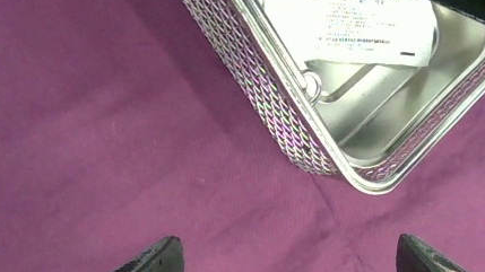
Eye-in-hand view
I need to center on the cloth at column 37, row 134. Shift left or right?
Left.

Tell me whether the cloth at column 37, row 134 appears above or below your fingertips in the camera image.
Above.

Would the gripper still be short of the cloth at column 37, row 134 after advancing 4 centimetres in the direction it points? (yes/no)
yes

